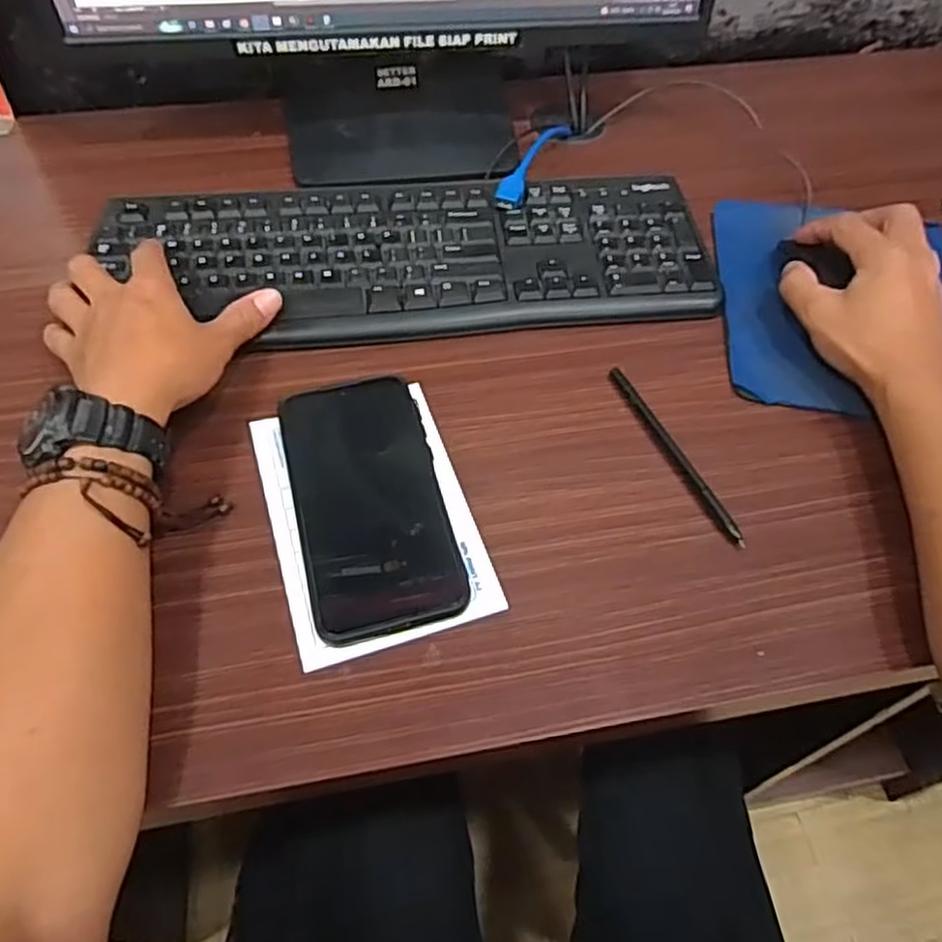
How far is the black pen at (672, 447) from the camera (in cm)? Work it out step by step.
Edge pixels: (610, 369), (742, 547)
Real size across the view ≈ 13.3 cm
Size in the image = √((742 − 610)² + (547 − 369)²) = 222 px
Focal length ≈ 710 px
Depth = focal length × real size ÷ size in the image = 710 × 13.3 ÷ 222 = 42.5 cm
